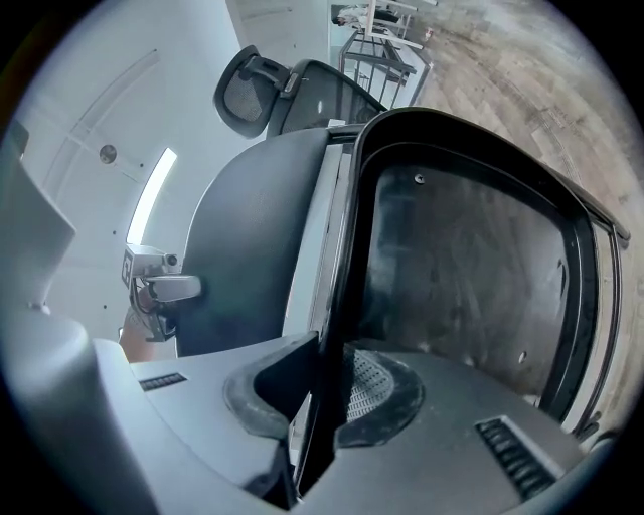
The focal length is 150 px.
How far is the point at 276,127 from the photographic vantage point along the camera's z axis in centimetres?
32.1

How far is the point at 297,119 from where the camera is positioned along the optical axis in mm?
329

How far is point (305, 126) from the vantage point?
0.345m

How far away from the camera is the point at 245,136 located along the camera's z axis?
32.5 centimetres
